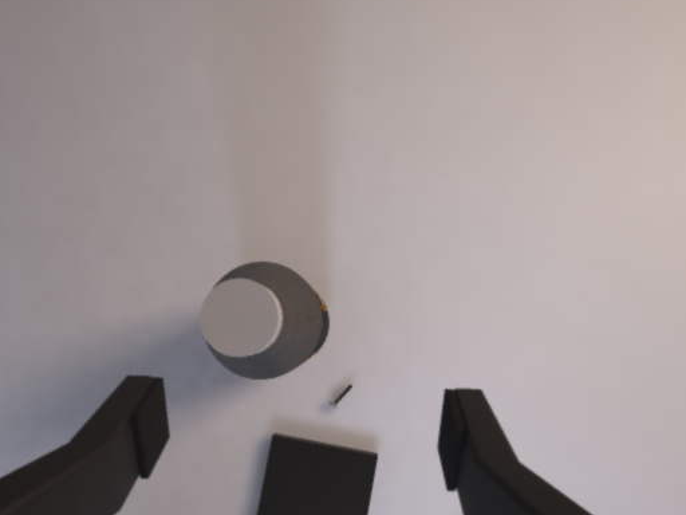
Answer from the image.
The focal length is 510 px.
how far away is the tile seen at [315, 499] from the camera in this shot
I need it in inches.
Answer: 13.1
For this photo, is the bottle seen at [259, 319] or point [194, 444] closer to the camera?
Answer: bottle seen at [259, 319]
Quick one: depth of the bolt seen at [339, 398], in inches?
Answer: 13.6
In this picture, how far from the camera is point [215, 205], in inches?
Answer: 14.6
